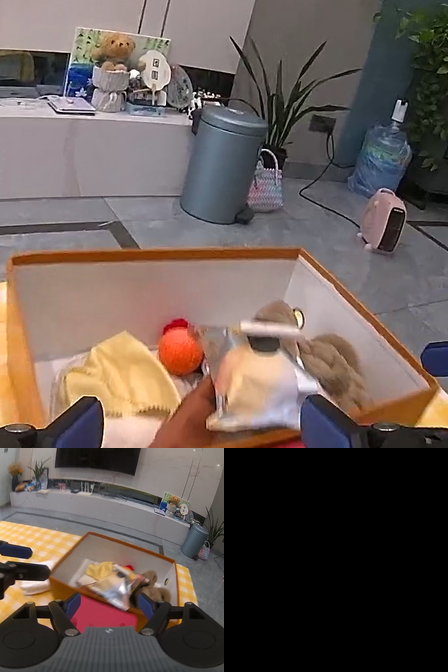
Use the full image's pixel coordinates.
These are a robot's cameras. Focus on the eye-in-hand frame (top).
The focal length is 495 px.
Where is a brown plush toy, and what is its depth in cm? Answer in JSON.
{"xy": [332, 369], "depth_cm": 36.9}
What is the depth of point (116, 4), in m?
1.584
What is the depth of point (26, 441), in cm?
9.5
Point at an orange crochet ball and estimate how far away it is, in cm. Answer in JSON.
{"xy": [180, 353], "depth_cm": 42.9}
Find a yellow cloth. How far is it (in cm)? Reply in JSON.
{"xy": [121, 376], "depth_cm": 39.9}
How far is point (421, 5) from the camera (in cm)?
214.9
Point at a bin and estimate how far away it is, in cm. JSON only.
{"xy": [223, 165], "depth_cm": 168.0}
